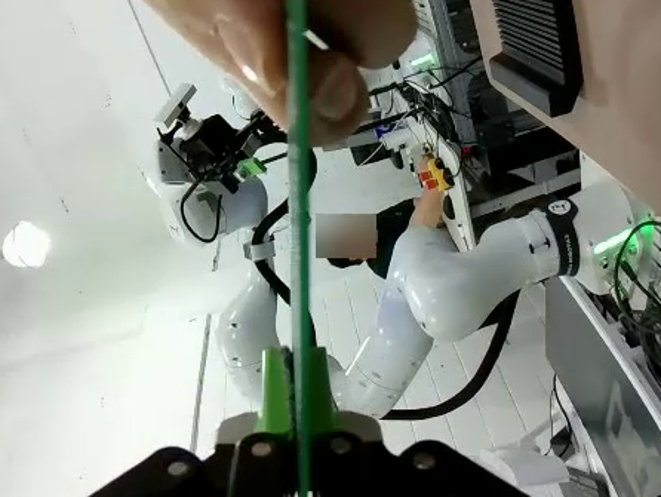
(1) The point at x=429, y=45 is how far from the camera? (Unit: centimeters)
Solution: roughly 174.6 centimeters
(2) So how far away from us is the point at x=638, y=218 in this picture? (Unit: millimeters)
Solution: roughly 745 millimeters
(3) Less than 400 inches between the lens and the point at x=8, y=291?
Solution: yes
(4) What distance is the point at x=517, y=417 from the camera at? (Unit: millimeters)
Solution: roughly 2613 millimeters
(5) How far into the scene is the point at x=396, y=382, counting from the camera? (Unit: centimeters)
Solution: roughly 87.1 centimeters
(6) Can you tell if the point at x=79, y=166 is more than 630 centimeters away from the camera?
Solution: no
